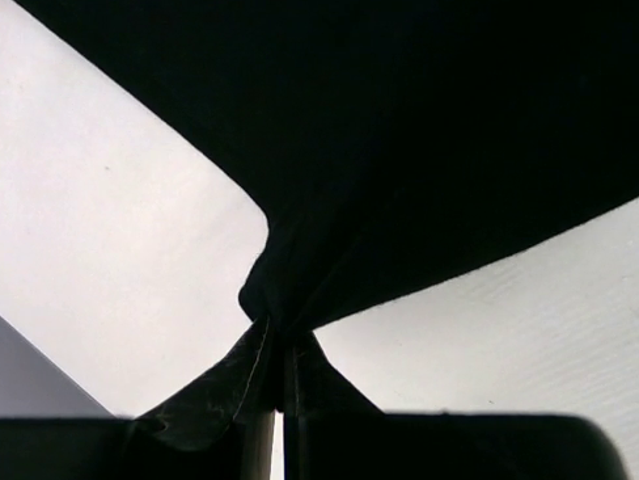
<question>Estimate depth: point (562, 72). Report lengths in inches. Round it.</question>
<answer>7 inches</answer>
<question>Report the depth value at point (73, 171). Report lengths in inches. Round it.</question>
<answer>10 inches</answer>
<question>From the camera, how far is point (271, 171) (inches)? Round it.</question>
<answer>8 inches</answer>
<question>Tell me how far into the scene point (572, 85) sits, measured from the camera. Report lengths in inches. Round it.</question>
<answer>7 inches</answer>
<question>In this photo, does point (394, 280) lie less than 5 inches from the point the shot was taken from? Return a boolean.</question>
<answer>false</answer>
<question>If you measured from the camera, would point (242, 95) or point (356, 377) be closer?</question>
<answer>point (242, 95)</answer>
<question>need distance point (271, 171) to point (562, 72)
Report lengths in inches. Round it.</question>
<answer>4 inches</answer>
